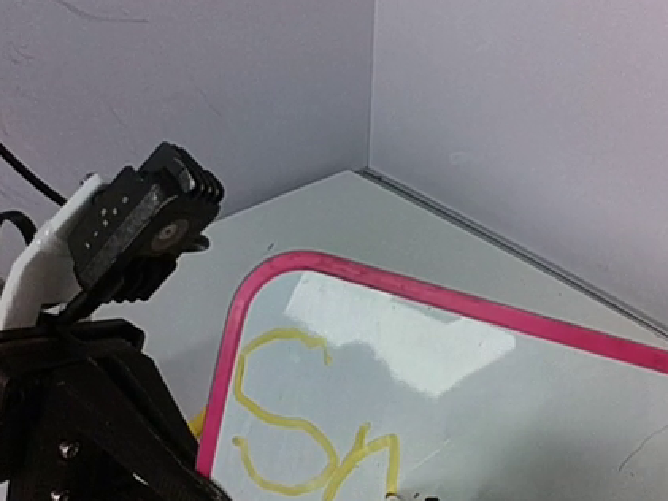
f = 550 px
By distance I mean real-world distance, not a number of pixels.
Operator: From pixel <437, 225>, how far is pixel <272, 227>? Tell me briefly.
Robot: Somewhere around 20.0 cm.
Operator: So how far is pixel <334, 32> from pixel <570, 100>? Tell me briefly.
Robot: That's roughly 32.2 cm.
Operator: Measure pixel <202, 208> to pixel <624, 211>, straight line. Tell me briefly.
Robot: About 48.5 cm, straight-line.
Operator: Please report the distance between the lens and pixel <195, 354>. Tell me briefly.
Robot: That's 47.8 cm.
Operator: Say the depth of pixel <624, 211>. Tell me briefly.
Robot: That's 51.6 cm.
